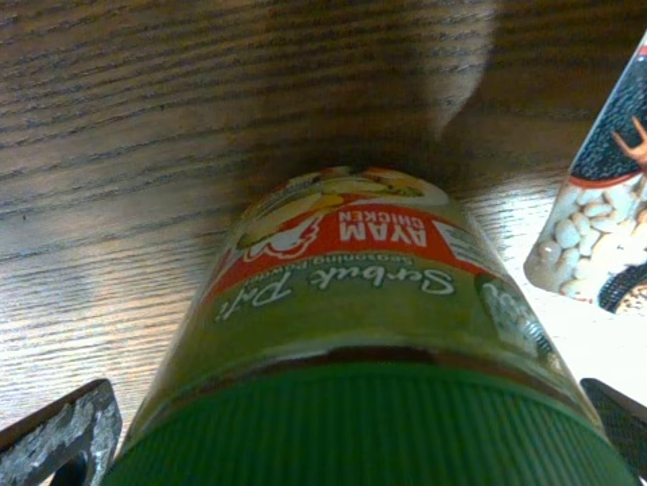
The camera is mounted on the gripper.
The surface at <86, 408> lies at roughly 0.080 m from the camera.
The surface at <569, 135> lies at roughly 0.092 m from the camera.
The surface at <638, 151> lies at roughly 0.067 m from the camera.
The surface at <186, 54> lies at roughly 0.088 m from the camera.
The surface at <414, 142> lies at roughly 0.094 m from the camera.
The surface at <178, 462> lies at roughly 0.040 m from the camera.
